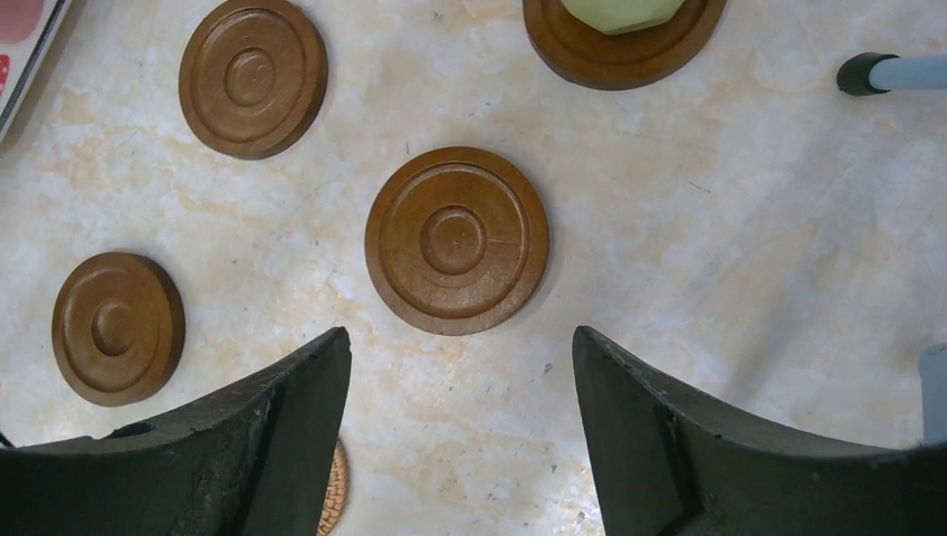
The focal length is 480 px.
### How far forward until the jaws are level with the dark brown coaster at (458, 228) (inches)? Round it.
5

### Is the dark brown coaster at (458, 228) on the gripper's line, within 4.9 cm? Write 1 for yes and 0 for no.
0

